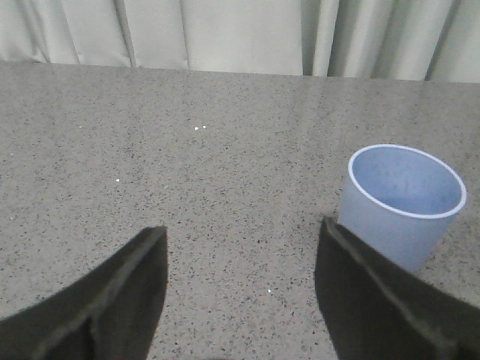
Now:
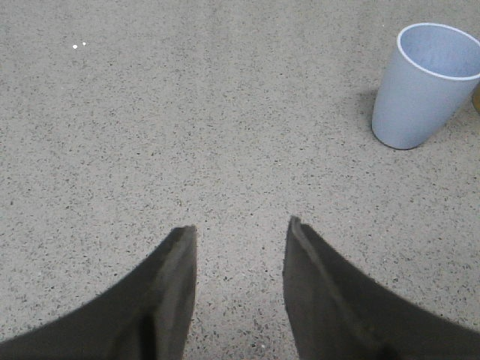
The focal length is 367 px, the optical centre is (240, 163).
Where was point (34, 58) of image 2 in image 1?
[158, 133]
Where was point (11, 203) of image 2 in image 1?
hidden
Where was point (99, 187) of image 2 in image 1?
[201, 266]
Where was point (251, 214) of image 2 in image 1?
hidden
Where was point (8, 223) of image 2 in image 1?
hidden
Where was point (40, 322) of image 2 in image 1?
out of view
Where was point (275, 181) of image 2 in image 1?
hidden
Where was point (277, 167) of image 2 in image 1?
hidden
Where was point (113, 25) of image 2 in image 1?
[232, 115]
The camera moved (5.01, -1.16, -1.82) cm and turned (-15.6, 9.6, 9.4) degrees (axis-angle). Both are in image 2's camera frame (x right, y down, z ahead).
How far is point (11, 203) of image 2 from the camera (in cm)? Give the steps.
In image 1: hidden, so can't triangulate
Depth: about 32.4 cm
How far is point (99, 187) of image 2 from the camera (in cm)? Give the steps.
In image 1: (201, 266)
Lens distortion: small
Without the rotation = (201, 266) rotated by (15.6, -9.6, -9.4) degrees = (149, 175)
Parallax in x = 149 - 99 = 50 px
Pixels from centre = 149 - 240 = -91 px
Depth = (focal length * move right - pixels from centre * move ahead) / parallax = (367 * 5.01 - (-91) * (-1.82)) / 50 = (1838.67 - 165.62) / 50 = 1673.05 / 50 = 33.5 cm
